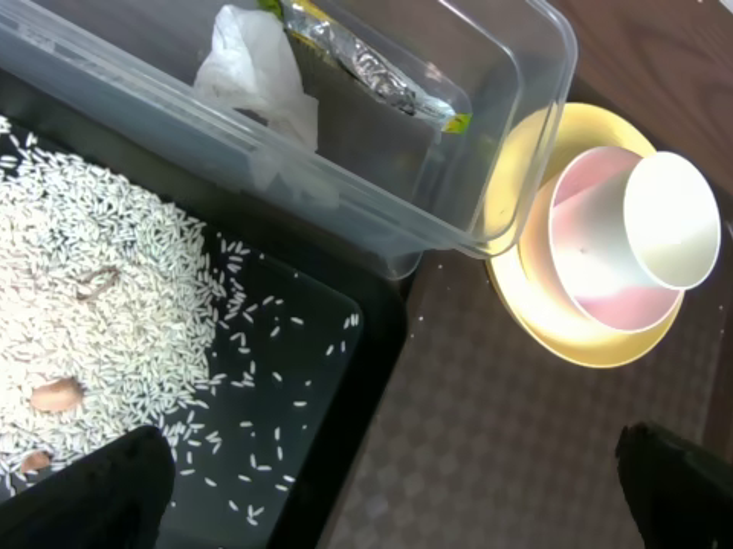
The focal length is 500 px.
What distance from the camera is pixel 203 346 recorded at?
0.851 ft

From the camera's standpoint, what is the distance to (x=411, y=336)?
11.78 inches

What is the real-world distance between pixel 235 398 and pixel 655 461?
0.218 metres

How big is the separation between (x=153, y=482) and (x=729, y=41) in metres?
0.583

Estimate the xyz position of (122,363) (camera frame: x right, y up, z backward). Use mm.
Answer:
(-118, -43, -246)

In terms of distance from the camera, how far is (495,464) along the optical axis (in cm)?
31.1

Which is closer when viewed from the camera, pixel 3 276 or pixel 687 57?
pixel 3 276

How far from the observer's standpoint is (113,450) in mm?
81

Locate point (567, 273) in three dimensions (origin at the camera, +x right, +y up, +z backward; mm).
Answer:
(123, 0, -297)

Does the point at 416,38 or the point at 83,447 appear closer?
the point at 83,447

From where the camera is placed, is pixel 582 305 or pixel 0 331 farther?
pixel 582 305

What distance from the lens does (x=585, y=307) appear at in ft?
0.985

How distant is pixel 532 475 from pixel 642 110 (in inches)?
11.89

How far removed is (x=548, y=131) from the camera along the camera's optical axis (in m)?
0.225

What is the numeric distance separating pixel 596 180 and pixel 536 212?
0.141 feet

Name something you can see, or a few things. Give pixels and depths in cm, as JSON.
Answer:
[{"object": "green-and-yellow wrapper", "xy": [374, 63], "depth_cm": 26.2}, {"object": "white tissue", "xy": [258, 69], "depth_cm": 25.6}]

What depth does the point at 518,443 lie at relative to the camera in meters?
0.319

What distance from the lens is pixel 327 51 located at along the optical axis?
260mm
